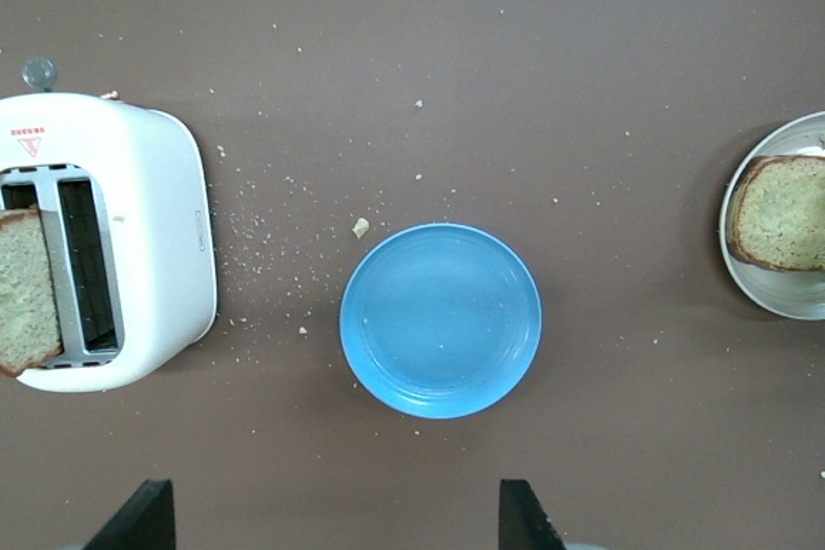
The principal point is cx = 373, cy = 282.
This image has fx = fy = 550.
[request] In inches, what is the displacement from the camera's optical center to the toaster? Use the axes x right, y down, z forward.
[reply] (-7.3, -3.0, 15.2)
